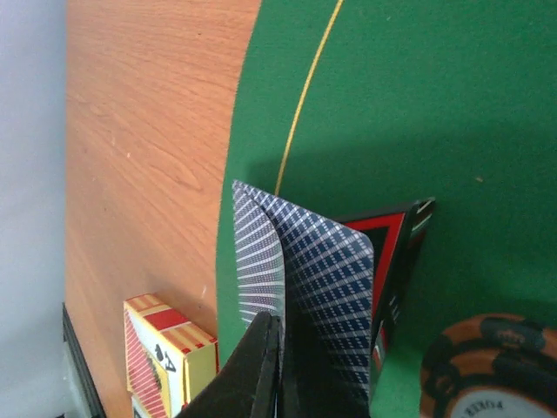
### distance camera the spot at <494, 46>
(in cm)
7.1 cm.

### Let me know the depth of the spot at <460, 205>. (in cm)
The spot at <460, 205> sits about 7.9 cm away.

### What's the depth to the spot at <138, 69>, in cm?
22.1 cm.

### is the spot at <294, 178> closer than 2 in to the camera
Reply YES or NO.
NO.

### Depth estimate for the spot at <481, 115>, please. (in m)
0.074 m.

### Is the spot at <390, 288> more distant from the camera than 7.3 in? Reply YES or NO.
NO.

